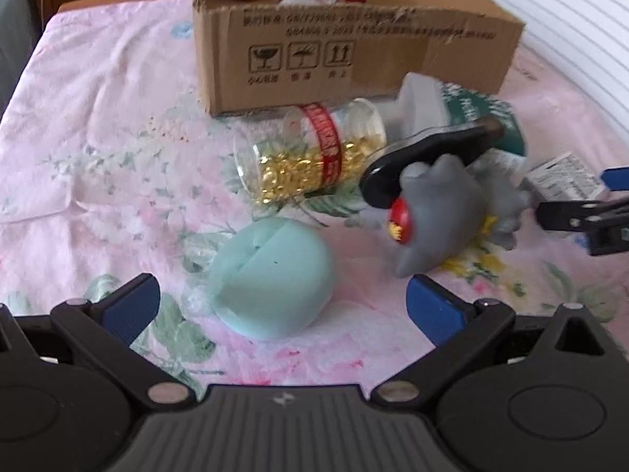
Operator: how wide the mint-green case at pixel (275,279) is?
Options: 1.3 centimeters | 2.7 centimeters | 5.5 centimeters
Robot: 5.5 centimeters
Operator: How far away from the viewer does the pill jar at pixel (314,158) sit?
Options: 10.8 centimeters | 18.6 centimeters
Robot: 18.6 centimeters
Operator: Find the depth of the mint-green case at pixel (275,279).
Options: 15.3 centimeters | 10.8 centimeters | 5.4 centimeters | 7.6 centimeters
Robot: 15.3 centimeters
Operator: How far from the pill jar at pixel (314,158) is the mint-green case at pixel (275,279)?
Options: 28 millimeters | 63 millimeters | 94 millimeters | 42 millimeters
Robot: 63 millimeters
